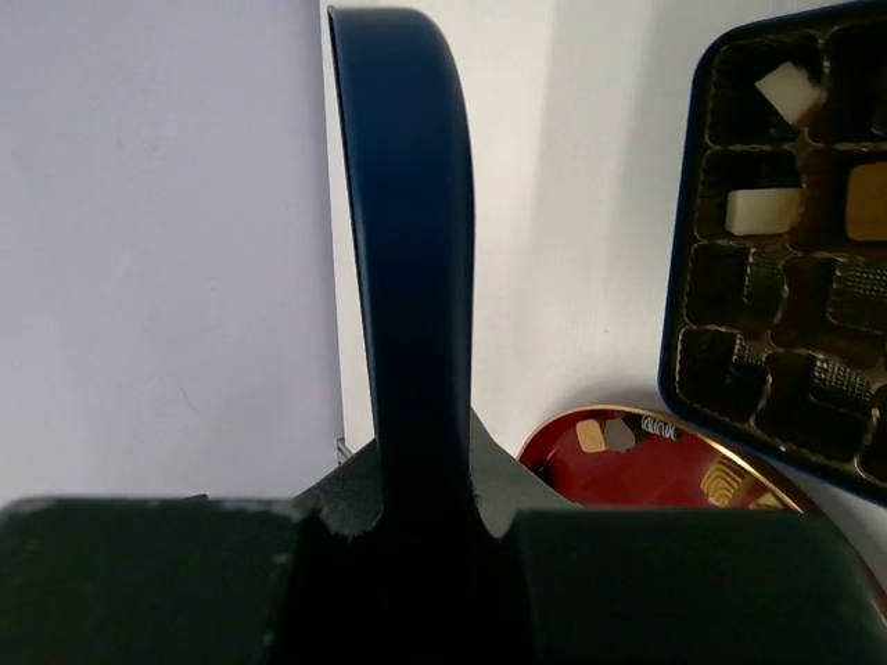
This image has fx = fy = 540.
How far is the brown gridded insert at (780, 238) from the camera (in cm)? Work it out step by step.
Real span ~ 17.5 cm
Edges: (780, 35), (780, 449)
Apparent span = 449 - 35 = 414 px
Distance from the camera = focal length * real span / apparent span = 540 * 17.5 / 414 = 22.8 cm
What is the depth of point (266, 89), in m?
0.70
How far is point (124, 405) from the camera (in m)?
0.72
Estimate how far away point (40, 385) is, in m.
0.66
